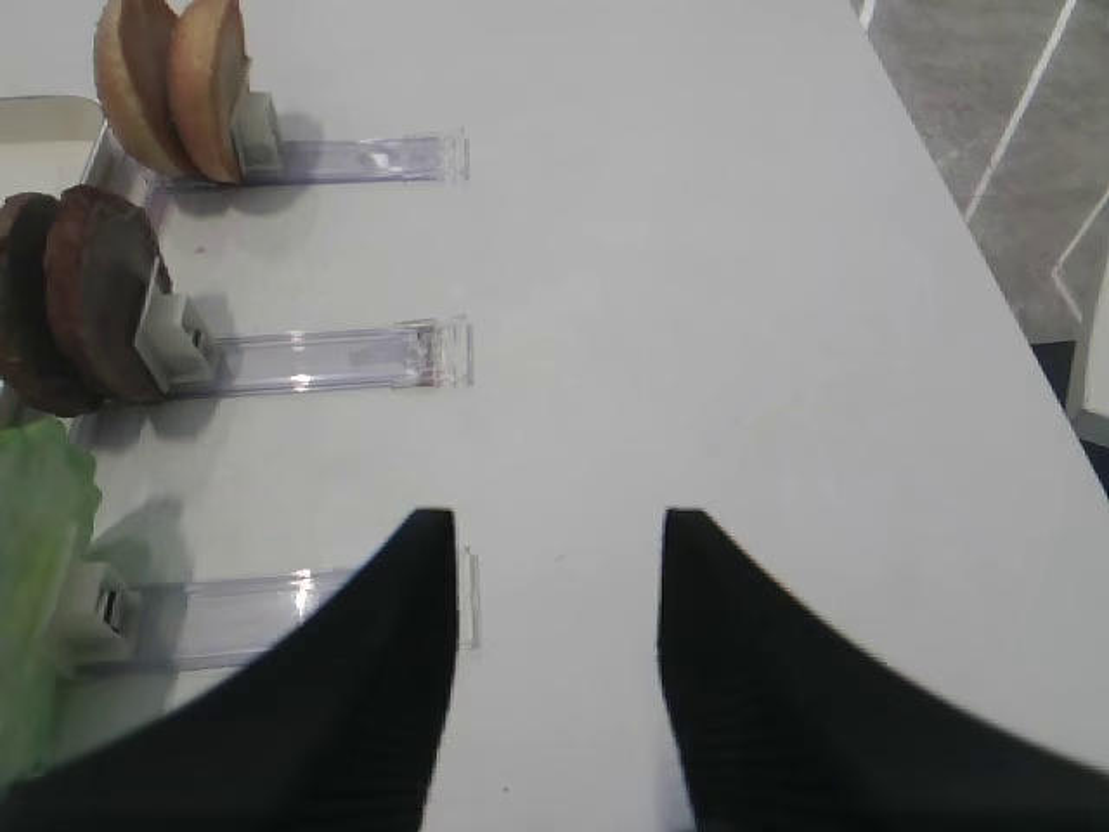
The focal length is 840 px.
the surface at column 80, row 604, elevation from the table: 40 millimetres
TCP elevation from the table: 201 millimetres
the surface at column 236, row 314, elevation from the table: 0 millimetres
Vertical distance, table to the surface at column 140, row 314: 45 millimetres
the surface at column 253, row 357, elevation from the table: 0 millimetres
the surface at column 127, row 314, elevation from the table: 52 millimetres
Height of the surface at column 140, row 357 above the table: 34 millimetres
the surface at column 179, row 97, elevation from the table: 69 millimetres
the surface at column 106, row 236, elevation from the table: 80 millimetres
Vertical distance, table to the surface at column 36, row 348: 66 millimetres
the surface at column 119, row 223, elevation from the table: 74 millimetres
